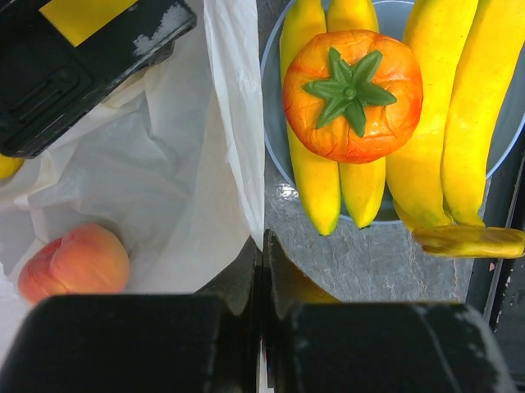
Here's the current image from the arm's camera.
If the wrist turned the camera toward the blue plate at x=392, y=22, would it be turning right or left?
right
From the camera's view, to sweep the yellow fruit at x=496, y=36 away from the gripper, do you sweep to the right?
yes
